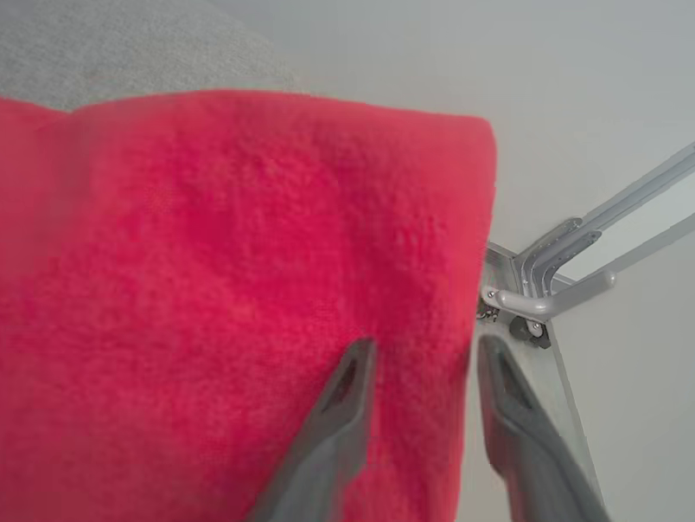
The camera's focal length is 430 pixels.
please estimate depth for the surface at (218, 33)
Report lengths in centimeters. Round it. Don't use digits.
Thirty-one centimetres.

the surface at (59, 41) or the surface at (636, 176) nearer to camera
The surface at (59, 41).

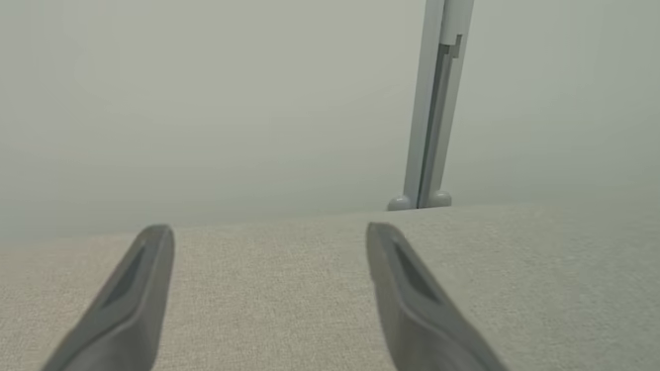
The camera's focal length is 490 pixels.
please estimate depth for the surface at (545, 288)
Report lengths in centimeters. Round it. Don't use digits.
Forty centimetres.

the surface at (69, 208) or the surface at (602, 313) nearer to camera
The surface at (602, 313).

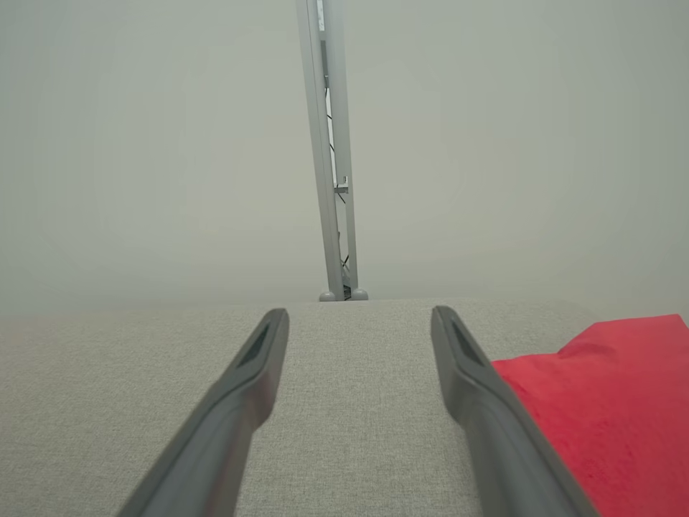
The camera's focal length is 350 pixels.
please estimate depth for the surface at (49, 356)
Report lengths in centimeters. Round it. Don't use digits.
Forty-five centimetres.

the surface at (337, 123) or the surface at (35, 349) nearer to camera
The surface at (35, 349).

